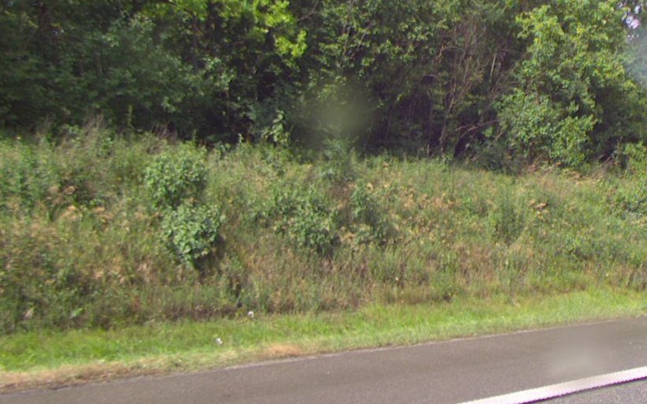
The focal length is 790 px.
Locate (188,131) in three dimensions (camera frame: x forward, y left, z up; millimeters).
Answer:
(17963, 2936, 1483)

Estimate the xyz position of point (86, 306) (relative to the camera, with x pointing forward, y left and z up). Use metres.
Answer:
(10.85, 3.09, -1.33)

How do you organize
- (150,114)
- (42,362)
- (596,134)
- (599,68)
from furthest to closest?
1. (596,134)
2. (599,68)
3. (150,114)
4. (42,362)

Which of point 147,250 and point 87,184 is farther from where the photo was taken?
point 87,184

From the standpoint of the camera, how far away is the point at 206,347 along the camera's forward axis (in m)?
10.1

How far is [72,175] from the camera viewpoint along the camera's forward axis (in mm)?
12985

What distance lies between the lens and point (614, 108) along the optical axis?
2694 centimetres

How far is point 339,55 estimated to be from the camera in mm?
18600

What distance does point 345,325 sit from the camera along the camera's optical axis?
39.9 feet

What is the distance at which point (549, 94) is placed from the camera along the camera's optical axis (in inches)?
992

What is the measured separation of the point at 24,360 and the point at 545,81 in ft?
63.9

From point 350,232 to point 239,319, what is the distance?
3349 millimetres

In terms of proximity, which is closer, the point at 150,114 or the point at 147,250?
the point at 147,250

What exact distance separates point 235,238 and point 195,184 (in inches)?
41.8

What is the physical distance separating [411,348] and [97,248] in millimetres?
5004

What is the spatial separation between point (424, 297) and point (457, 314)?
753mm

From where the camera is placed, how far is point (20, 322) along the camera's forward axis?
34.1 ft

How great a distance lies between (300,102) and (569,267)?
7.32 m

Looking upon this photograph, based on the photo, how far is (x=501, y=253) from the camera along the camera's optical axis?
15.9 m

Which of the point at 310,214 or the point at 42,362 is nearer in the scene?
the point at 42,362

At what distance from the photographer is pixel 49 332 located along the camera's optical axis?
1043 cm

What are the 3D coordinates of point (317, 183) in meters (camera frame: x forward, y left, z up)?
(14.51, 0.08, 0.33)

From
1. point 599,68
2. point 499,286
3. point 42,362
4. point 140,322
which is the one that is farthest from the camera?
point 599,68
